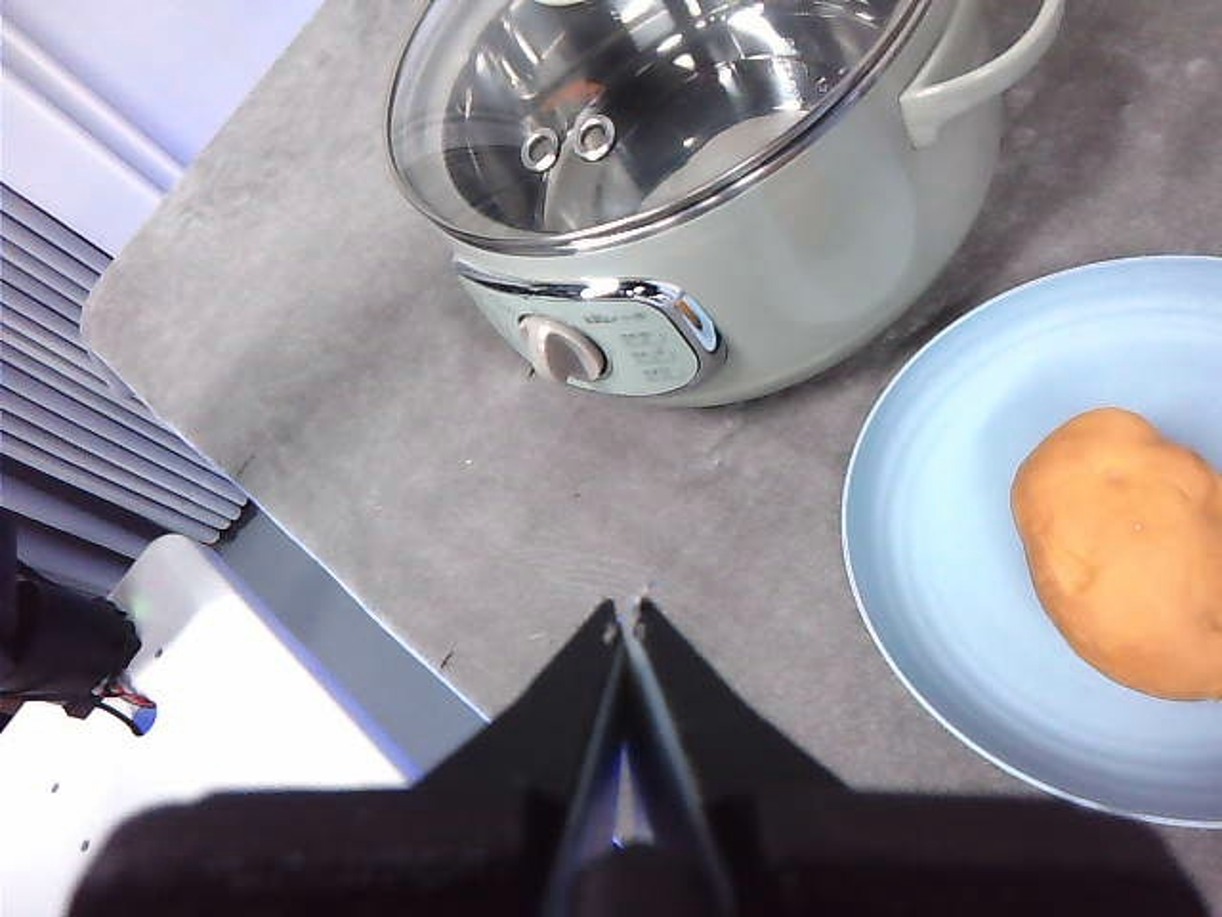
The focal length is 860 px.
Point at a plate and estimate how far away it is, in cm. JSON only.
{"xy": [1114, 333], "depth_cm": 33.4}
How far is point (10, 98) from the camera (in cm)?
119.9
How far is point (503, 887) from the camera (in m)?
0.05
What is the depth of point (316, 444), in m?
0.52
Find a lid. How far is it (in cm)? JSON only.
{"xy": [558, 123], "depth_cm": 44.0}
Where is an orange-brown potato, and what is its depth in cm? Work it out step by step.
Position in the image: (1117, 507)
Edges: (1116, 409), (1116, 679)
Apparent span = 679 - 409 = 270 px
True span ≈ 8.5 cm
Depth = focal length × true span / apparent span = 860 × 8.5 / 270 = 27.1 cm
